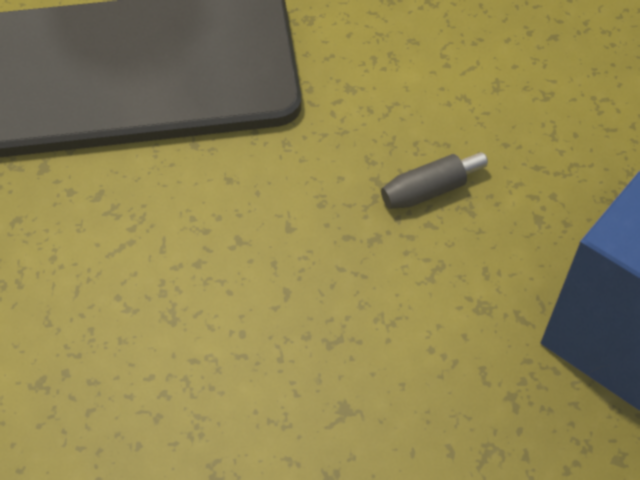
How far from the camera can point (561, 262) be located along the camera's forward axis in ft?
1.007

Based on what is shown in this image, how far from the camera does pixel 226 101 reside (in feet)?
1.111

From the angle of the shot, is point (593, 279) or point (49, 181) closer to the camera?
point (593, 279)

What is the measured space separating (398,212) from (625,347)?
9.3 cm

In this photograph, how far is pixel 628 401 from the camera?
277 mm

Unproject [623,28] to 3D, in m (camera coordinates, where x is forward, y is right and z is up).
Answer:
(0.369, 0.122, 0.085)

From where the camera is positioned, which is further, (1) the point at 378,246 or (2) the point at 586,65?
(2) the point at 586,65

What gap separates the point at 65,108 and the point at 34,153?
2.0 cm

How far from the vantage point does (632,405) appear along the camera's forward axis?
10.90 inches

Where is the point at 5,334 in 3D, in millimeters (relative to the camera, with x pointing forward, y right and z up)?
(294, -101, -30)

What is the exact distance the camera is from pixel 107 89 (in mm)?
343

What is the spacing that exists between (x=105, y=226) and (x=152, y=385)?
6.4cm

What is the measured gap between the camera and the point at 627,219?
0.245 meters

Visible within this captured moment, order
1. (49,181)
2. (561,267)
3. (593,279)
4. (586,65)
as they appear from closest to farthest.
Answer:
1. (593,279)
2. (561,267)
3. (49,181)
4. (586,65)

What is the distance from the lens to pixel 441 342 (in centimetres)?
29.1

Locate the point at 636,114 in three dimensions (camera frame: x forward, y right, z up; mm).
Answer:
(343, 118, 47)

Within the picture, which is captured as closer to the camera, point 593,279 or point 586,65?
point 593,279

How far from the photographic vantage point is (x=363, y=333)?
0.293 meters

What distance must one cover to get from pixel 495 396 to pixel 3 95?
0.208m

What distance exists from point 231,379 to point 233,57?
13.1cm

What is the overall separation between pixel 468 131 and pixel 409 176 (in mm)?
40

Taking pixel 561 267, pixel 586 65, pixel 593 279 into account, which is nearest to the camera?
pixel 593 279

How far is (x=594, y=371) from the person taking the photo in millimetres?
279
